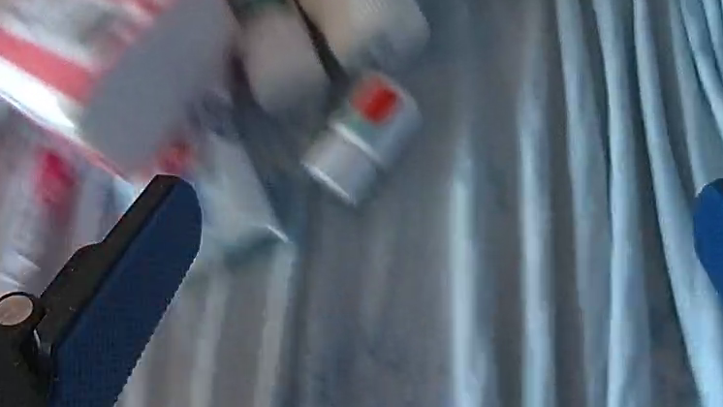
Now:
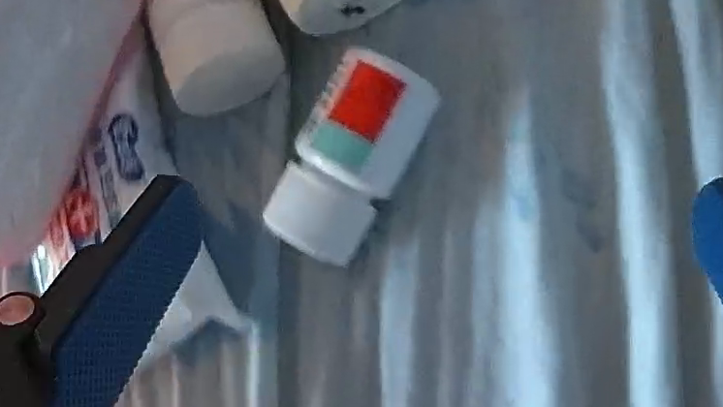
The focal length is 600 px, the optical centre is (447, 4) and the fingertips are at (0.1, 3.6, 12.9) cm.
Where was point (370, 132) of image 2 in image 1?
[379, 121]
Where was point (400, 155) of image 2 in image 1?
[394, 140]
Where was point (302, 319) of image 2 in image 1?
[319, 239]
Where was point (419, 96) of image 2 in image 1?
[409, 106]
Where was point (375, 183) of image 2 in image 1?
[379, 155]
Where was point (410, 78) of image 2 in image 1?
[405, 95]
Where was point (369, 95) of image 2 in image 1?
[381, 100]
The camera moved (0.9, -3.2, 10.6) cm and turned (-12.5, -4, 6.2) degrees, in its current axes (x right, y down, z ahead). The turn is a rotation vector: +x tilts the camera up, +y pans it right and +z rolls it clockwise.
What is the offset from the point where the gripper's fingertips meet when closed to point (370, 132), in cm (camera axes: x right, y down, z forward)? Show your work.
Same point in image 1: (379, 121)
Lens distortion: small
Corrected for the turn = (379, 121) rotated by (12.5, 4, -6.2) degrees = (428, -7)
Disparity in y = -7 − 132 = -139 px
Pixels from centre = -7 − 4 = -11 px
Depth = (focal length × move down − pixels from centre × move ahead) ÷ disparity = (600 × (-3.2) − (-11) × 10.6) ÷ (-139) = (-1920 − (-116.6)) ÷ (-139) = -1803.4 ÷ (-139) = 13.0 cm
Right of the camera = (x − centre x) × depth ÷ focal length = (370 − 447) × 13.0 ÷ 600 = -1.7 cm
Down from the camera = (y − centre y) × depth ÷ focal length = (132 − 4) × 13.0 ÷ 600 = 2.8 cm
Offset = (right, down, depth) − fingertips = (-1.7, 2.8, 13.0) − (0.1, 3.6, 12.9) = (-1.8, -0.8, 0.1) cm
Between the fingers? yes
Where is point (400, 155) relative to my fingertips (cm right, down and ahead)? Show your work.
Same point in image 1: (394, 140)
Lens distortion: small
Corrected for the turn = (394, 140) rotated by (12.5, 4, -6.2) degrees = (444, 9)
Disparity in y = 9 − 155 = -146 px
Pixels from centre = 9 − 4 = 5 px
Depth = (focal length × move down − pixels from centre × move ahead) ÷ disparity = (600 × (-3.2) − 5 × 10.6) ÷ (-146) = (-1920 − 53) ÷ (-146) = -1973 ÷ (-146) = 13.5 cm
Right of the camera = (x − centre x) × depth ÷ focal length = (400 − 447) × 13.5 ÷ 600 = -1.1 cm
Down from the camera = (y − centre y) × depth ÷ focal length = (155 − 4) × 13.5 ÷ 600 = 3.4 cm
Offset = (right, down, depth) − fingertips = (-1.1, 3.4, 13.5) − (0.1, 3.6, 12.9) = (-1.2, -0.2, 0.6) cm
Between the fingers? maybe
